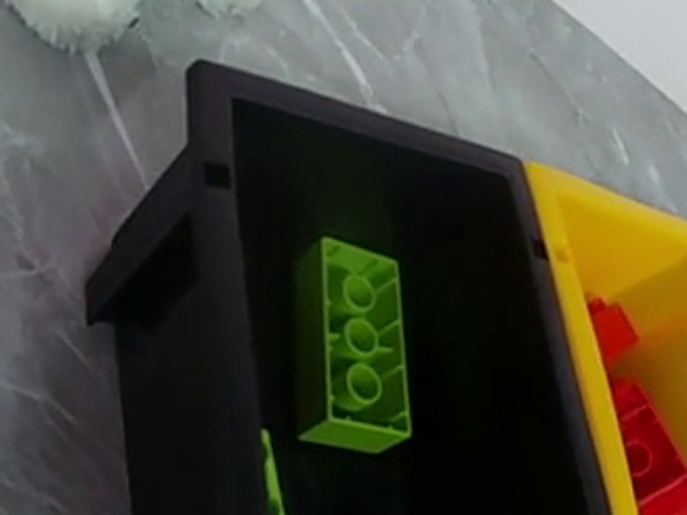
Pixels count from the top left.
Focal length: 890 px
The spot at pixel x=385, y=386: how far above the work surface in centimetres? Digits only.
2.0

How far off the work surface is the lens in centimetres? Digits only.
22.8

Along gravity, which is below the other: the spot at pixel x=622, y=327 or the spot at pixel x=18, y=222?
spot at pixel x=18, y=222

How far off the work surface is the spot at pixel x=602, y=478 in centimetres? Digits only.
7.9

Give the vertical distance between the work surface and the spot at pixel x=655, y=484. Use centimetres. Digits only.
4.9

